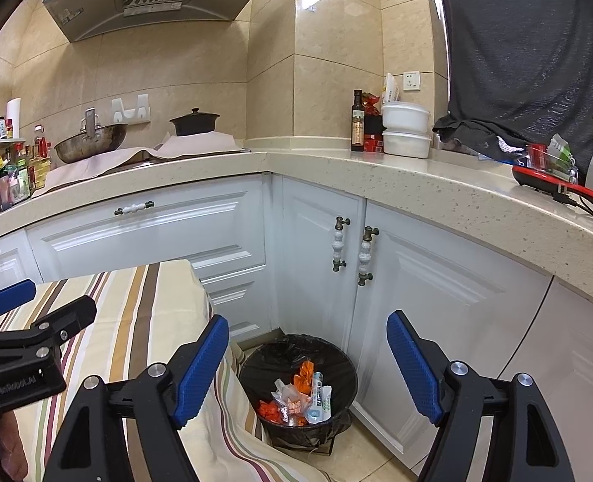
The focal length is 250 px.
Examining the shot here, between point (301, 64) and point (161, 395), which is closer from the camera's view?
point (161, 395)

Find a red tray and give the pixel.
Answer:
[551, 179]

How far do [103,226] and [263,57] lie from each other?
36.20 inches

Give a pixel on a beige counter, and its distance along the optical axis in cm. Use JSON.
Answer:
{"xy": [428, 177], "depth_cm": 28.8}

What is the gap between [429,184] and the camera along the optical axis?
289mm

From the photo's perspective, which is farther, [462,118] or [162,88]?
[162,88]

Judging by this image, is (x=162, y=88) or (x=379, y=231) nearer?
(x=379, y=231)

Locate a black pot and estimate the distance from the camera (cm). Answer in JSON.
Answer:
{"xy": [194, 121], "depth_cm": 79.6}

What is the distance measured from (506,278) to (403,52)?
1.01m

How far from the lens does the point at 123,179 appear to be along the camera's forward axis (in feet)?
1.73

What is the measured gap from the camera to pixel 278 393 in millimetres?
513

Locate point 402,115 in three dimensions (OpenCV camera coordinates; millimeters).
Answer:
(342, -419, 712)

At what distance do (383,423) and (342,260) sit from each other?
45.1 cm

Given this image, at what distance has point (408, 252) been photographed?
0.38 meters

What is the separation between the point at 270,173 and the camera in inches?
30.04

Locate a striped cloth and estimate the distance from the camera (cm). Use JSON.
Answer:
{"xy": [138, 306], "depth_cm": 37.7}

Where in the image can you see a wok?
(91,140)

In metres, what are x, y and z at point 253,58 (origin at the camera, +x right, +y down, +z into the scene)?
(-0.217, -0.887, 0.982)

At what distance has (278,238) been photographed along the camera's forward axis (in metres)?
0.81

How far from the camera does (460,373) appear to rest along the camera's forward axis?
6.4 cm

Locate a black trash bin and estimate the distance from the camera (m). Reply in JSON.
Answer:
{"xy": [299, 357], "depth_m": 0.625}

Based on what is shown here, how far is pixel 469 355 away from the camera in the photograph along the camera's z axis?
0.29 m

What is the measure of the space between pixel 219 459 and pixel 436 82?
3.794 ft
